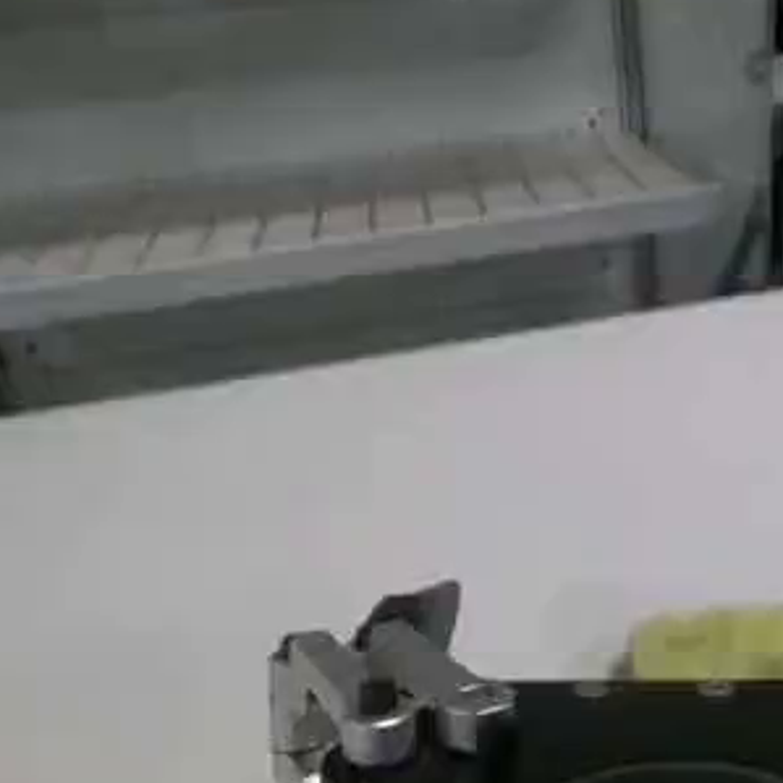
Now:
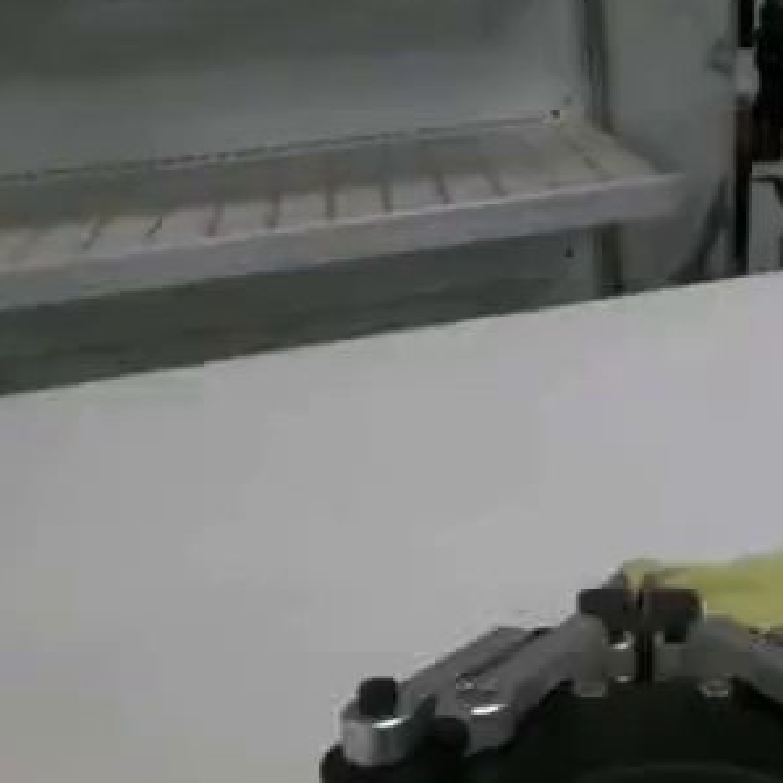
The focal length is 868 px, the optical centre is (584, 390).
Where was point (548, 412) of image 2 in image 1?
[586, 426]
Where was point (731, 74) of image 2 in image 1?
[768, 83]
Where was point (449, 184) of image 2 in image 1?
[487, 195]
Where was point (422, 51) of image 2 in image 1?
[461, 64]
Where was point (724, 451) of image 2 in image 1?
[759, 465]
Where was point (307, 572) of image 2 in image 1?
[354, 581]
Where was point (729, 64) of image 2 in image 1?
[765, 73]
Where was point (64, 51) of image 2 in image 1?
[116, 69]
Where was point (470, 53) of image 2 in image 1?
[508, 66]
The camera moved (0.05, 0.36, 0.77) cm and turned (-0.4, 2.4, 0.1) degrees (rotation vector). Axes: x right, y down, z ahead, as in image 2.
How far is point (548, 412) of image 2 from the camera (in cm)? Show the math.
Match in image 1: (586, 426)
Lens distortion: small
With the camera's turn undone = (586, 426) rotated by (0.4, -2.4, -0.1) degrees = (550, 420)
Parallax in y = 420 - 412 = 8 px, too small to triangulate
Depth ≈ 35.6 cm
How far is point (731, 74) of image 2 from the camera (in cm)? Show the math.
Match in image 1: (768, 83)
Lens distortion: small
With the camera's turn undone = (768, 83) rotated by (0.4, -2.4, -0.1) degrees = (730, 78)
Parallax in y = 78 - 74 = 4 px, too small to triangulate
Depth ≈ 115.9 cm
